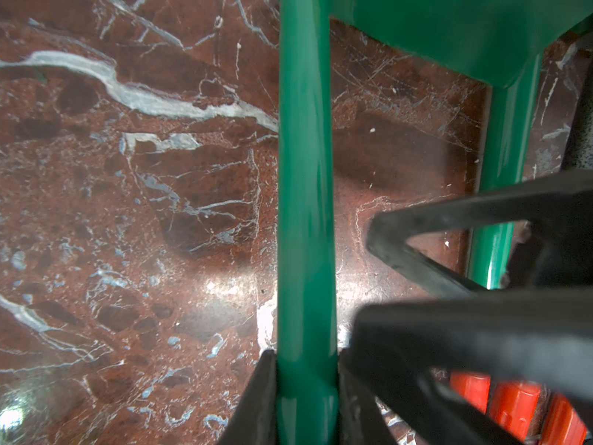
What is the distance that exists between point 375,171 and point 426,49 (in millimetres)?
71

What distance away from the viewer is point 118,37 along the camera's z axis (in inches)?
4.69

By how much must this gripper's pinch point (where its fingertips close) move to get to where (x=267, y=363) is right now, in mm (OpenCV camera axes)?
(-15, -5, -9)

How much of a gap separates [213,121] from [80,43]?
0.201 ft

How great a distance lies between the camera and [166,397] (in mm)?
160

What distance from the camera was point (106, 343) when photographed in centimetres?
14.6

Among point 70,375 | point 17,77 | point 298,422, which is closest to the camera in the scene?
point 298,422

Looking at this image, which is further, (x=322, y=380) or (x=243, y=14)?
(x=243, y=14)

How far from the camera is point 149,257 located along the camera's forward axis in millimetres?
141

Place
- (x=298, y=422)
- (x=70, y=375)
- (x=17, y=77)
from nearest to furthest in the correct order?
(x=298, y=422)
(x=17, y=77)
(x=70, y=375)

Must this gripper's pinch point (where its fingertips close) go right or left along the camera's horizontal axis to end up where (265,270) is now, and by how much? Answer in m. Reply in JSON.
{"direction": "left", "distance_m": 0.024}

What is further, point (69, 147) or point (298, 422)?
point (69, 147)

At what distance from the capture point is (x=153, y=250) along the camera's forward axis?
14.1 centimetres

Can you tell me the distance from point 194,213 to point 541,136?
0.827 feet

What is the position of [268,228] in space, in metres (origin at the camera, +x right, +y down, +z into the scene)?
(-0.016, 0.003, 0.151)

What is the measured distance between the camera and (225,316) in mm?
157

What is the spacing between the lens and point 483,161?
0.166 meters

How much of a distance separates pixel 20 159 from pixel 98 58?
5.7 centimetres

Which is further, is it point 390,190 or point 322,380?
point 390,190

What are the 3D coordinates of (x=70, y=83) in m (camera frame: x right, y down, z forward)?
(-0.103, -0.060, 0.119)

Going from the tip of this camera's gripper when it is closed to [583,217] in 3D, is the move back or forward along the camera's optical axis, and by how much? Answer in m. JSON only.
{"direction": "back", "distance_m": 0.018}

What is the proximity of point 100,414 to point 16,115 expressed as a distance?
0.508 feet

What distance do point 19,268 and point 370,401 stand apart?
0.171m

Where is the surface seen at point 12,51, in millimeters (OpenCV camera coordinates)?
(-122, -69, 113)

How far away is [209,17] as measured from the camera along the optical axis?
124mm

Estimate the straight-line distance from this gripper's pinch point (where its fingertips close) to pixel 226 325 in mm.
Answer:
80

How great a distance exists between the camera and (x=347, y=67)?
141mm
